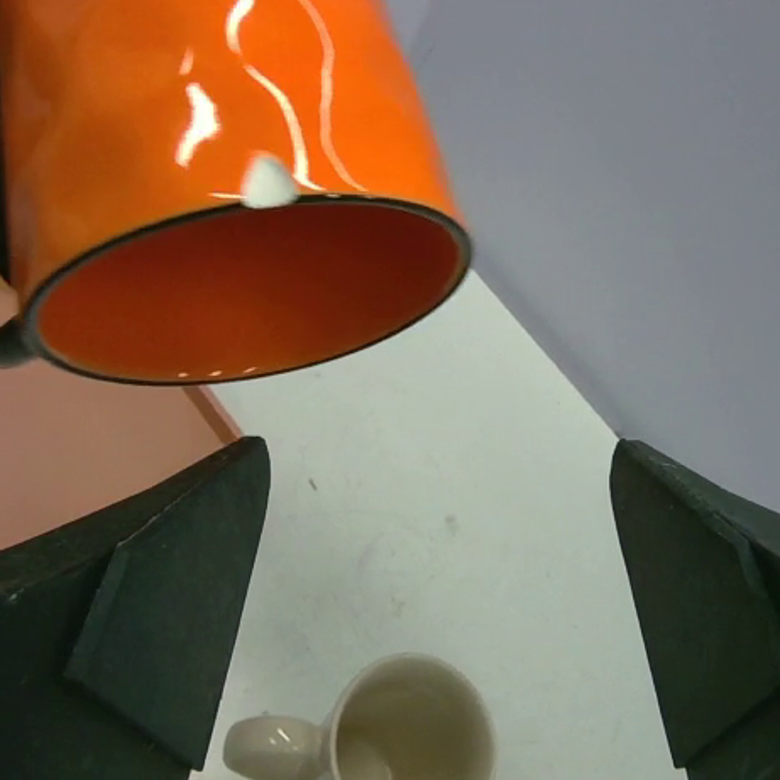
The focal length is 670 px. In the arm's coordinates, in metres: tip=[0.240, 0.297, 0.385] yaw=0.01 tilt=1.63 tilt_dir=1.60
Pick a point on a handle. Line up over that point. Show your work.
Handle: pixel (271, 747)
Where the gripper would land: (248, 757)
Gap right in the picture ≈ 0.009 m
Gap up in the picture ≈ 0.005 m
Picture right, in the arm's axes = (cos(yaw), sin(yaw)) = (cos(0.01), sin(0.01)) = (1.000, 0.010)
Picture up, in the arm's axes = (-sin(yaw), cos(yaw)) = (-0.010, 1.000)
Move = gap right × picture right + gap up × picture up = 0.009 × (1.000, 0.010) + 0.005 × (-0.010, 1.000) = (0.009, 0.005) m
New position = tip + move = (0.240, 0.297) + (0.009, 0.005) = (0.249, 0.302) m
Distance to move = √(0.009² + 0.005²) = 0.010 m
Lined up to begin with (within 0.02 m)? 0.010 < 0.02, so yes
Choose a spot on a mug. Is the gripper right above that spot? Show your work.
Mug: pixel (222, 186)
Where the gripper would land: (248, 757)
Gap right in the picture ≈ -0.056 m
Gap up in the picture ≈ 0.005 m
Picture right, in the arm's axes = (cos(yaw), sin(yaw)) = (cos(0.01), sin(0.01)) = (1.000, 0.010)
Picture up, in the arm's axes = (-sin(yaw), cos(yaw)) = (-0.010, 1.000)
Move = gap right × picture right + gap up × picture up = -0.056 × (1.000, 0.010) + 0.005 × (-0.010, 1.000) = (-0.056, 0.004) m
New position = tip + move = (0.240, 0.297) + (-0.056, 0.004) = (0.184, 0.301) m
Distance to move = √((-0.056)² + 0.004²) = 0.056 m
Lined up (within 0.02 m)? 0.056 ≥ 0.02, so no
